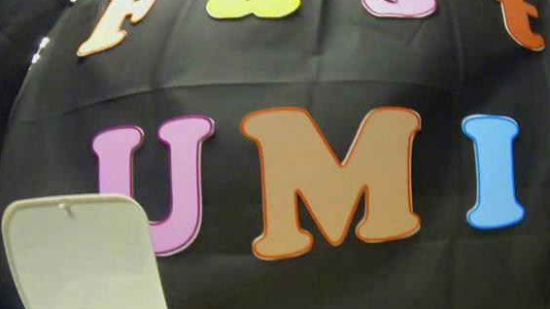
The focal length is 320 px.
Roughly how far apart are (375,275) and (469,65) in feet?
1.788

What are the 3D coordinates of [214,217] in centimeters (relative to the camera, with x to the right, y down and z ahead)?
(-11.8, 12.6, 56.0)

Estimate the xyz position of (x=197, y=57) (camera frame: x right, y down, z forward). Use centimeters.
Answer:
(-18.1, -23.9, 63.1)

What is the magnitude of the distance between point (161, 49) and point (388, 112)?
0.534 m

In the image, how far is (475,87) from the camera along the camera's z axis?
0.536 meters

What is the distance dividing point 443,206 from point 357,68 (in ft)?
1.171

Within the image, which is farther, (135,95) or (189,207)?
(135,95)

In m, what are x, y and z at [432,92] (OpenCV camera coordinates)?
(0.301, -0.152, 0.545)

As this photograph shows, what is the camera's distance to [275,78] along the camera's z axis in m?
0.595

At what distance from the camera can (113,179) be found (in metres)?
0.598

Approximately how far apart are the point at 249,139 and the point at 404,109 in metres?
0.296

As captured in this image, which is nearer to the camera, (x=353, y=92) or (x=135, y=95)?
(x=353, y=92)

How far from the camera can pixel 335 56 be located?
23.28 inches

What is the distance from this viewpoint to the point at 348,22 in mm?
610

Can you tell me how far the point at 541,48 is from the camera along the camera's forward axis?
521mm

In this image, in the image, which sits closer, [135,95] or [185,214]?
[185,214]

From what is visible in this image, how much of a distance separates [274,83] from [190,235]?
361 mm

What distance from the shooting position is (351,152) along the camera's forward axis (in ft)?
1.760

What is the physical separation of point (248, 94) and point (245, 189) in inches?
8.05

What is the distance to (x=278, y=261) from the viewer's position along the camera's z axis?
536mm

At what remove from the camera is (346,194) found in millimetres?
533
